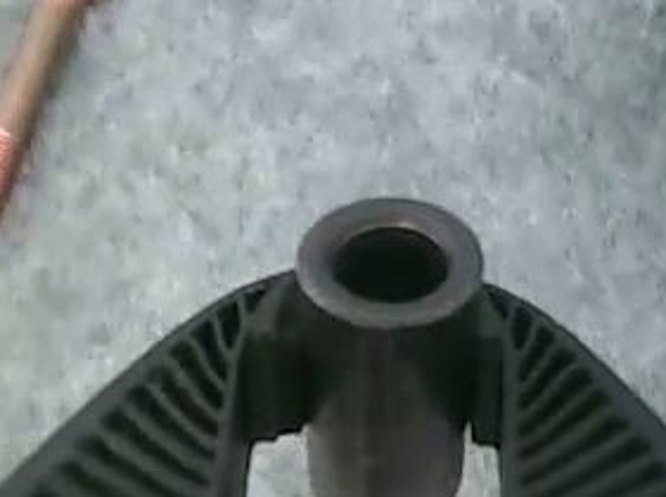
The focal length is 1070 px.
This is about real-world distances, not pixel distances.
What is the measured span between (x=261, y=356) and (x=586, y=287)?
114 mm

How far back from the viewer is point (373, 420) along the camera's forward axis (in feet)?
0.39

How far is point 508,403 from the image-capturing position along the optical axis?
109 millimetres

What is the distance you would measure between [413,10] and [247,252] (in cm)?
6.6

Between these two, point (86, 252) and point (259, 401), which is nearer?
point (259, 401)

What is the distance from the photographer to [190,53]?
256 millimetres

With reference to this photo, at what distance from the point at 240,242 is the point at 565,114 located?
0.08 meters

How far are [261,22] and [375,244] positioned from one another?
141 millimetres

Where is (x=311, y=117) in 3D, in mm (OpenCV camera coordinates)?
(-5, -30, 242)

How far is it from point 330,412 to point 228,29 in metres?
0.15

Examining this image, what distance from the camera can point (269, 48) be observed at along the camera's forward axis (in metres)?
0.25

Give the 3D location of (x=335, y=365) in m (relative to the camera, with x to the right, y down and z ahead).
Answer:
(0.000, 0.012, 0.115)

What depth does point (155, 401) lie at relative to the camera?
0.11 metres

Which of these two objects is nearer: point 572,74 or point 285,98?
point 572,74

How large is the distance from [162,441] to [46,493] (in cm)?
1.1

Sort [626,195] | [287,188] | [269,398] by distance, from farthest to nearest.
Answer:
[287,188]
[626,195]
[269,398]

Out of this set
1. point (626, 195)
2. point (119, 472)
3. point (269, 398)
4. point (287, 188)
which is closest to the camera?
point (119, 472)

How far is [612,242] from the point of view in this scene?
21.5 cm

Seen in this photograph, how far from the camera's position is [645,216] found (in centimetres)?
21.3

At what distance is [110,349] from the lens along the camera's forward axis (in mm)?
254

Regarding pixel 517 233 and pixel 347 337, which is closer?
pixel 347 337

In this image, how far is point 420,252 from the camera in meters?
0.12

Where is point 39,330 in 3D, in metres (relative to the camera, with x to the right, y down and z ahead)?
(-0.067, 0.018, 0.261)
